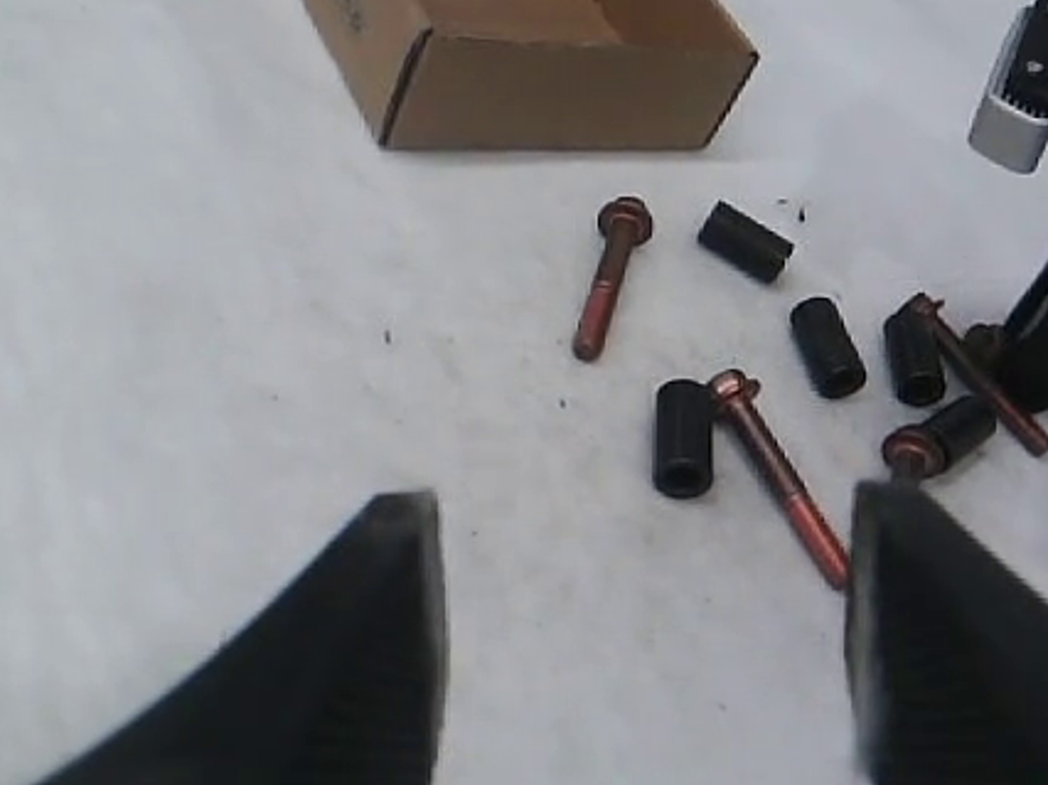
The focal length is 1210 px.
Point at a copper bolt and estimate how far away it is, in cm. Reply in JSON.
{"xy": [1017, 419], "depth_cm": 43.6}
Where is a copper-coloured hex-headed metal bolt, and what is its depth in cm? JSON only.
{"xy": [623, 220], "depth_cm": 42.1}
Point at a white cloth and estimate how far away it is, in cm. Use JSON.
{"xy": [166, 321], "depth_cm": 32.1}
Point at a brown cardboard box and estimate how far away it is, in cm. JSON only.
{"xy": [498, 1], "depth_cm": 51.3}
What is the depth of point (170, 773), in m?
0.07
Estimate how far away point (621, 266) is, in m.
0.41
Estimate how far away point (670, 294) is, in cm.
41.7
